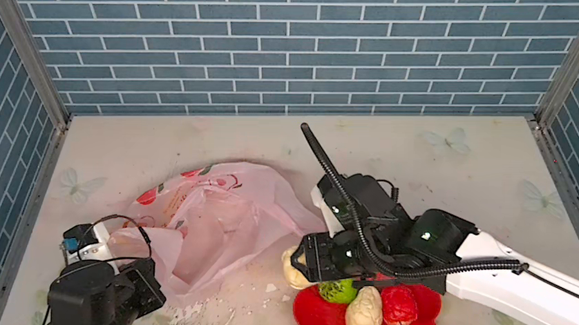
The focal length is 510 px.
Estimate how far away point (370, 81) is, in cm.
119.4
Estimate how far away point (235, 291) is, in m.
0.949
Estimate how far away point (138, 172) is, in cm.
112.5
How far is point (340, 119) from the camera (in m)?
1.233
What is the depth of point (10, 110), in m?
1.061
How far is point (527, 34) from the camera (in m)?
1.101
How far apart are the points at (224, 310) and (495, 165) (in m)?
0.688
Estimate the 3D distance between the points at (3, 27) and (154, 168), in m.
0.416
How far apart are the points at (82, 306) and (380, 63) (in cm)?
84.5
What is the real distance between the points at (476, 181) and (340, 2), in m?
0.484
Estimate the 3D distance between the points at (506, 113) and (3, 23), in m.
1.161
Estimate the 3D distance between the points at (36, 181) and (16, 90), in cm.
21.6
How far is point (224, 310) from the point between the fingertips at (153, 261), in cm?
22.0
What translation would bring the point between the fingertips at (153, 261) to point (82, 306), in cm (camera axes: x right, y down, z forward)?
-1.3, 0.0, -23.4
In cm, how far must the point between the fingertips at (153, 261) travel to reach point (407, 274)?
39.7
